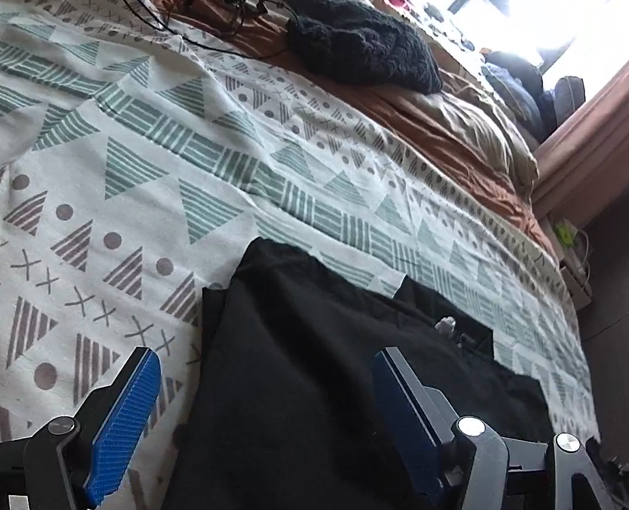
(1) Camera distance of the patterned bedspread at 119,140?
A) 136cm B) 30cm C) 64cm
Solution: B) 30cm
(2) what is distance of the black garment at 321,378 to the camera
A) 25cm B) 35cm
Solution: A) 25cm
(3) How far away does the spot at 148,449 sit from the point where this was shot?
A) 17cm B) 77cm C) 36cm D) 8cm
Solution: A) 17cm
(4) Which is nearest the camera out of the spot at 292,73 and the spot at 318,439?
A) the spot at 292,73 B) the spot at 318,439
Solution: B) the spot at 318,439
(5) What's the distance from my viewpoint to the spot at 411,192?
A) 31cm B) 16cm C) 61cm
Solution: C) 61cm
